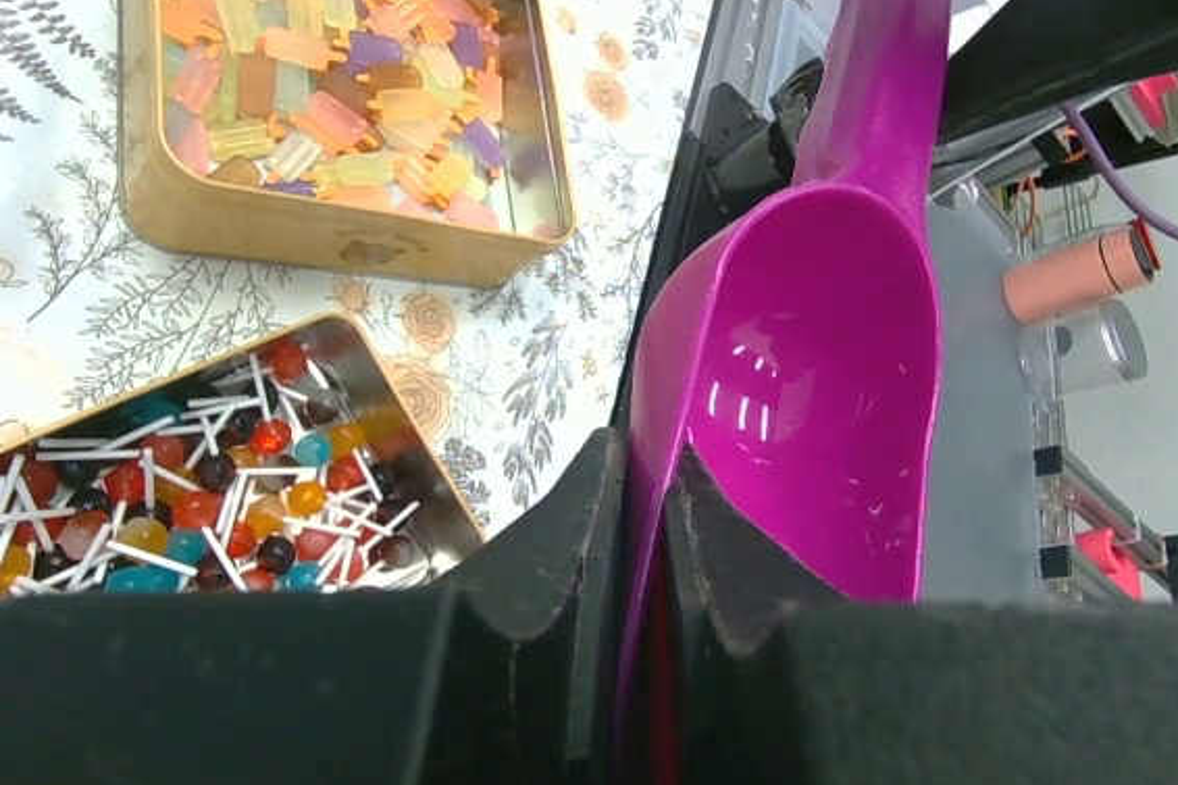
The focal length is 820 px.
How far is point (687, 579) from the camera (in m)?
0.083
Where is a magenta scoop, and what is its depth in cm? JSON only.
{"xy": [787, 344], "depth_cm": 16.6}
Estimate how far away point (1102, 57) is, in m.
0.165
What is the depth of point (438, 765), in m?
0.041
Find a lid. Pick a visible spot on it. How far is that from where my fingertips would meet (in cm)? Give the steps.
Where the fingertips would meet: pixel (642, 450), depth ≈ 14.9 cm
Lid: pixel (1120, 338), depth ≈ 84.1 cm
Ahead = object depth - fingertip depth = 84.1 - 14.9 = 69.2 cm
Right of the fingertips ≈ 49.1 cm
Down from the fingertips ≈ -3.1 cm
Distance = sqrt(ahead^2 + right^2 + down^2) = sqrt(69.2^2 + 49.1^2 + (-3.1)^2) = 84.9 cm
